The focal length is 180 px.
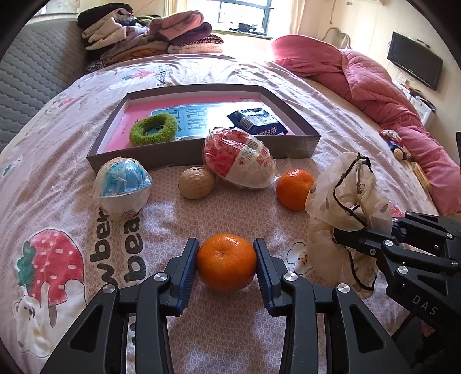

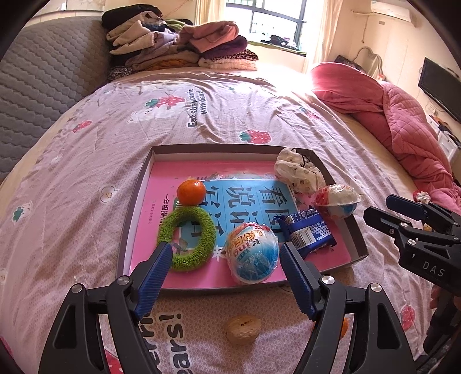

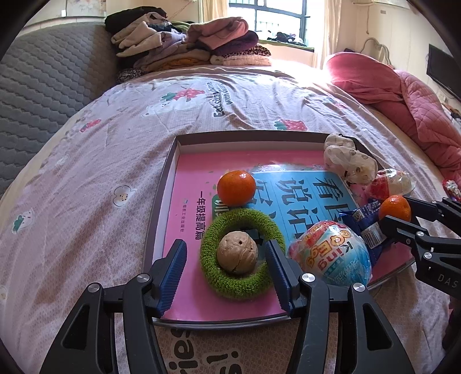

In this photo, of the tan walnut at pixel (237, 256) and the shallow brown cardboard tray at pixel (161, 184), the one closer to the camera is the tan walnut.
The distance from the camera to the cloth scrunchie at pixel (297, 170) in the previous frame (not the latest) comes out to 23.3 centimetres.
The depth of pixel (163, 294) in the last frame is 7.0 centimetres.
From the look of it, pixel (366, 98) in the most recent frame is 48.8 centimetres from the camera.
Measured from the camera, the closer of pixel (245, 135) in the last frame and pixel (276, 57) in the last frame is pixel (245, 135) in the last frame.
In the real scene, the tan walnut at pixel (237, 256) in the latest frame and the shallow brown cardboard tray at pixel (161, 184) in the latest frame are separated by 10.7 centimetres, point to point.
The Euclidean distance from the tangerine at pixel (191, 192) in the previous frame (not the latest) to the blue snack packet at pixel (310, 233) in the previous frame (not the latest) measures 15.6 centimetres.
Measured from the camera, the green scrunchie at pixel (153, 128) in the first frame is 23.8 centimetres away.
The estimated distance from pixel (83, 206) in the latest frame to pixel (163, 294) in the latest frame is 19.4 centimetres.
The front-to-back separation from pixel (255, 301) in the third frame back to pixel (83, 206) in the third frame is 5.6 centimetres.
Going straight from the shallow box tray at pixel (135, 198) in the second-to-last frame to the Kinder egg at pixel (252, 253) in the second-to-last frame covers 16.6 centimetres.
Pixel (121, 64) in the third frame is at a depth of 75.5 centimetres.
